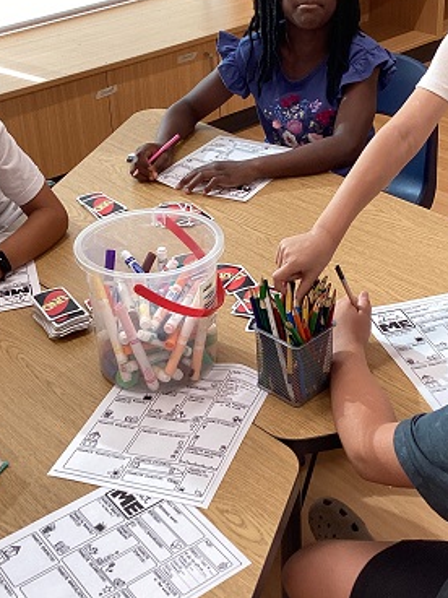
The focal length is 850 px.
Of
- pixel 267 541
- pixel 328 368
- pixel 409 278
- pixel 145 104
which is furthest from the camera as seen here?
pixel 145 104

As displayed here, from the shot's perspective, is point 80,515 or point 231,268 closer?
point 80,515

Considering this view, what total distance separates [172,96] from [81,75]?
1.44 ft

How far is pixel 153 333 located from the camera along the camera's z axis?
117 cm

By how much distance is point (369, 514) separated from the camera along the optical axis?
6.05 ft

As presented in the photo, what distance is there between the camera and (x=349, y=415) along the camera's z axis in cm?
109

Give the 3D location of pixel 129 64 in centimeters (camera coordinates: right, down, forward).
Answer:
(-35, -86, 310)

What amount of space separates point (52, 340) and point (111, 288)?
0.75ft

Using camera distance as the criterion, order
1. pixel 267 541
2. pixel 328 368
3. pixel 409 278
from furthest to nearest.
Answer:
pixel 409 278, pixel 328 368, pixel 267 541

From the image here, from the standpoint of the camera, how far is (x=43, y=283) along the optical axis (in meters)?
1.49

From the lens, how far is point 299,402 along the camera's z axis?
1161mm

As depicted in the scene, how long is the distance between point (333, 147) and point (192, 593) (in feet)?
3.81

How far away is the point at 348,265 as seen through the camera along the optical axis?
1.45 meters

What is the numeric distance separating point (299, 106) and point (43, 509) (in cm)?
142

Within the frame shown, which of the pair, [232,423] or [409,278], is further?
[409,278]

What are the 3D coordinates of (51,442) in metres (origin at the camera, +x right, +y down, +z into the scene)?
(-0.23, 0.19, 1.13)

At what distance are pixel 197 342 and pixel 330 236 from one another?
288 millimetres

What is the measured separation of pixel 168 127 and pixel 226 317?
0.77 meters

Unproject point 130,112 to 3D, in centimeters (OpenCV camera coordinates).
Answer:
(-36, -71, 321)

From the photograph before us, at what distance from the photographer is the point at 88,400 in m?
1.20

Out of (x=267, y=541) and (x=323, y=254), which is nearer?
(x=267, y=541)

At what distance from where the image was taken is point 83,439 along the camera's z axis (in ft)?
3.71

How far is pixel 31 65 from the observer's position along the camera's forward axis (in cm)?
306
